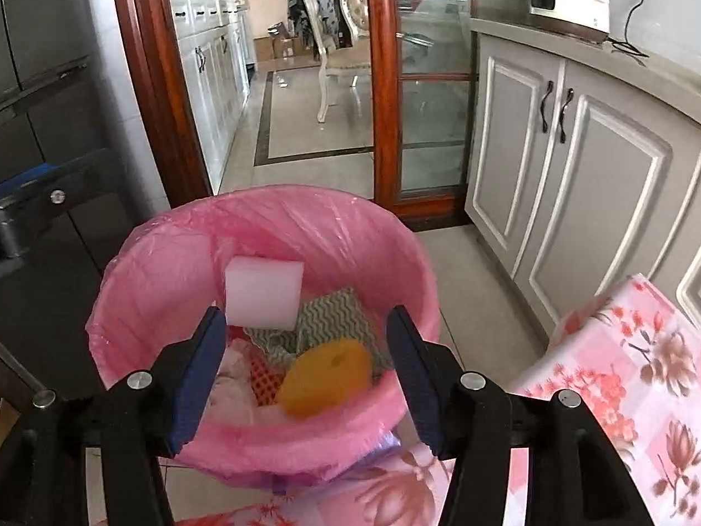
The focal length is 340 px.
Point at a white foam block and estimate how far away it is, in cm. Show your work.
Position in the image: (263, 290)
Opposite edges: (225, 289), (299, 297)
Span in the image = √((299 − 225)² + (297 − 289)²) = 74 px
Real span ≈ 6.6 cm
Depth = focal length × real span ÷ span in the image = 340 × 6.6 ÷ 74 = 30.3 cm
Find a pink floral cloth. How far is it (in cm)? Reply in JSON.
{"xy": [383, 514], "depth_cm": 14.7}
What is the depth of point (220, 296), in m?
0.342
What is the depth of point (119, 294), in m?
0.230
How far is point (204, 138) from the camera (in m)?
1.479
